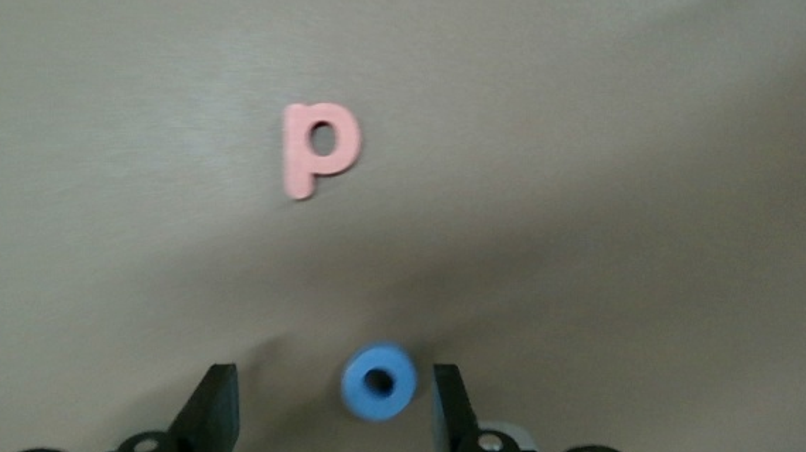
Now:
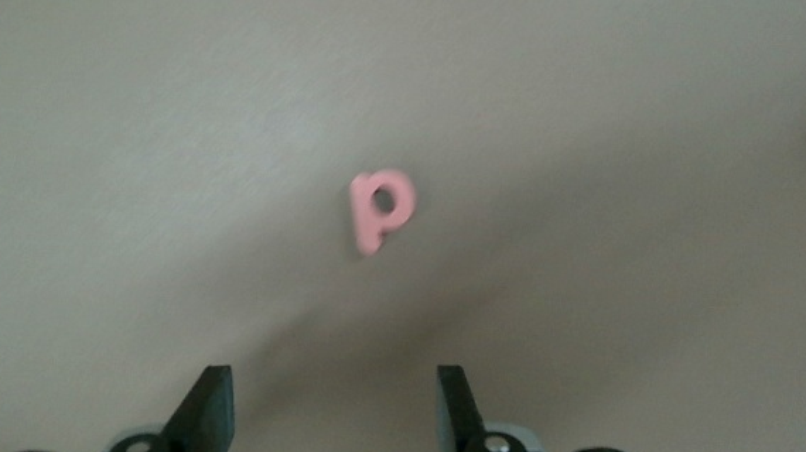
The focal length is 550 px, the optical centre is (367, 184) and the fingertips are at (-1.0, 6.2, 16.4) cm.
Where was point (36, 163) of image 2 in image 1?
out of view
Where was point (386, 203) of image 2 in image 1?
[325, 141]
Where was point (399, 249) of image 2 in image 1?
[335, 200]
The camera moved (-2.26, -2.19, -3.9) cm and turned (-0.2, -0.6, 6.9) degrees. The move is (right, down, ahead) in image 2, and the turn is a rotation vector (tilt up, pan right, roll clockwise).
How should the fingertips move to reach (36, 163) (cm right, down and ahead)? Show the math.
Match in image 1: out of view, so can't triangulate
Estimated depth ≈ 22.2 cm
Right of the camera = (x − centre x) × depth ÷ focal length = (36 − 367) × 22.2 ÷ 550 = -13.4 cm
Down from the camera = (y − centre y) × depth ÷ focal length = (163 − 184) × 22.2 ÷ 550 = -0.8 cm
From the fingertips = (right, down, depth) − fingertips = (-13.4, -0.8, 22.2) − (-1.0, 6.2, 16.4) = (-12.4, -7.0, 5.8) cm
Would closing now pinch that exact spot? no
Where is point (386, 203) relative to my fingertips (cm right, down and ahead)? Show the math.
Match in image 1: (325, 141)
Lens distortion: small
Without the rotation = (325, 141) rotated by (0.2, 0.6, -6.9) degrees = (326, 144)
Disparity in x = 326 − 386 = -60 px
Pixels from centre = 326 − 367 = -41 px
Depth = (focal length × move right − pixels from centre × move ahead) ÷ disparity = (550 × (-2.26) − (-41) × (-3.9)) ÷ (-60) = (-1243 − 159.9) ÷ (-60) = -1402.9 ÷ (-60) = 23.4 cm
Right of the camera = (x − centre x) × depth ÷ focal length = (386 − 367) × 23.4 ÷ 550 = 0.8 cm
Down from the camera = (y − centre y) × depth ÷ focal length = (203 − 184) × 23.4 ÷ 550 = 0.8 cm
From the fingertips = (right, down, depth) − fingertips = (0.8, 0.8, 23.4) − (-1.0, 6.2, 16.4) = (1.8, -5.4, 7.0) cm
Would closing now pinch that exact spot? no
